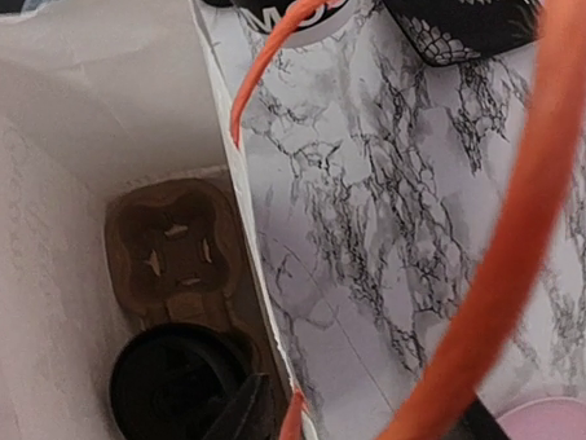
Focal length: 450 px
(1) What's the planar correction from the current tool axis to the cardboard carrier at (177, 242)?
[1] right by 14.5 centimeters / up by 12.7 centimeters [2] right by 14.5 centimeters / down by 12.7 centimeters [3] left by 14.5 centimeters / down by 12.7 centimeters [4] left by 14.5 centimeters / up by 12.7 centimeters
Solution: 3
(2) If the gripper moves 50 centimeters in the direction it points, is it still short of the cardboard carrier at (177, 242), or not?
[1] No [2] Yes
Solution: 1
